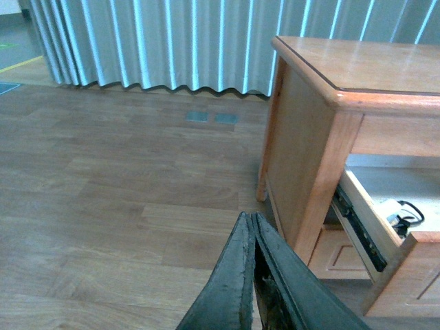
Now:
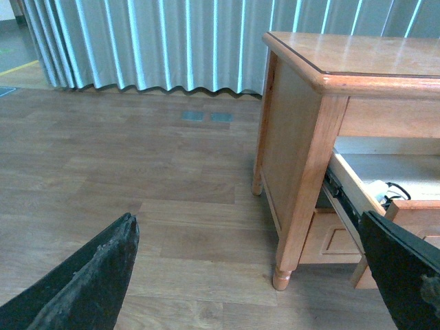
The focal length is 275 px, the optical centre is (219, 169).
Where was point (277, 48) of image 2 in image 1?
[287, 56]
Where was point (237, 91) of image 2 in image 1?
[243, 91]
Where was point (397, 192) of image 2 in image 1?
[410, 210]
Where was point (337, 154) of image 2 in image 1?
[348, 171]
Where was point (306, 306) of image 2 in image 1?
hidden
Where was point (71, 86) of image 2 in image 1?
[76, 83]
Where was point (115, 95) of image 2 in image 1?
[119, 93]
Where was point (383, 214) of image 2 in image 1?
[398, 243]
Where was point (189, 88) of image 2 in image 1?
[194, 87]
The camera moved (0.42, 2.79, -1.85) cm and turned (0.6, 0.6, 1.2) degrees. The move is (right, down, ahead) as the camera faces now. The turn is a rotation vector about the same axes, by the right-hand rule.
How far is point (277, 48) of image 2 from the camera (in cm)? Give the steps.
Same point in image 1: (287, 56)
Lens distortion: small
With the camera's turn undone = (287, 56) rotated by (-0.6, -0.6, -1.2) degrees = (281, 58)
Shift in y = 58 - 48 = 10 px
Pixels from centre = 58 - 169 = -111 px
Depth = (focal length * move down - pixels from centre * move ahead) / shift = (275 * 2.79 - (-111) * (-1.85)) / 10 = (767.25 - 205.35) / 10 = 561.9 / 10 = 56.2 cm
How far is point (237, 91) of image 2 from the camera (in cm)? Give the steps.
Same point in image 1: (243, 91)
Lens distortion: small
With the camera's turn undone = (243, 91) rotated by (-0.6, -0.6, -1.2) degrees = (238, 94)
Shift in y = 94 - 91 = 3 px, too small to triangulate
Depth ≈ 197.7 cm
